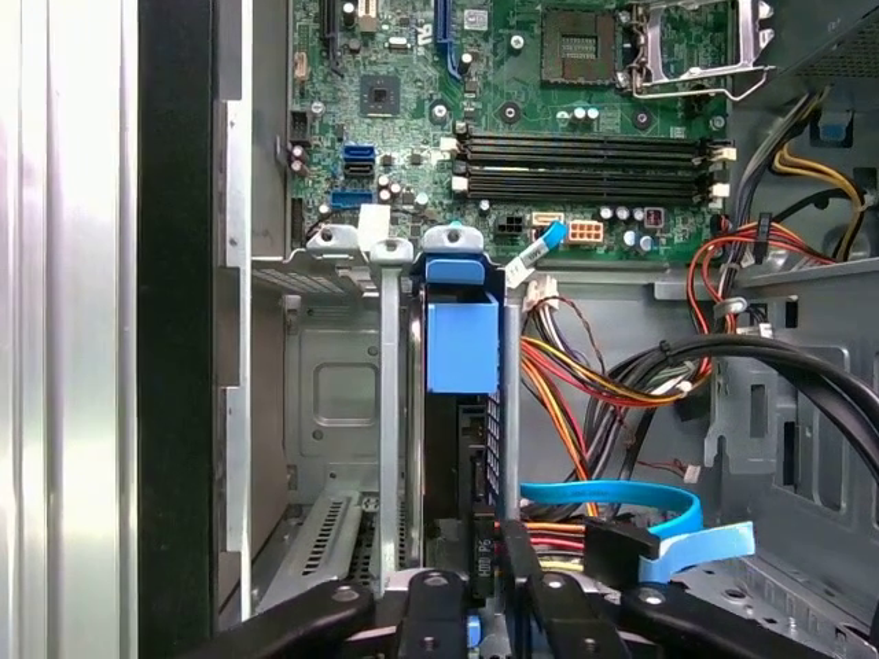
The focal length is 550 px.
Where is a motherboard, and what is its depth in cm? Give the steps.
Pixel: (486, 116)
Endpoints: (289, 133), (724, 133)
Size in pixels = 724 - 289 = 435 px
Physical size ~ 24.4 cm
Depth = focal length * physical size / size in pixels = 550 * 24.4 / 435 = 30.9 cm
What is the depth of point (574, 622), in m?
0.091
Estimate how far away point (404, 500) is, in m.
0.163
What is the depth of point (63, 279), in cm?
30.5
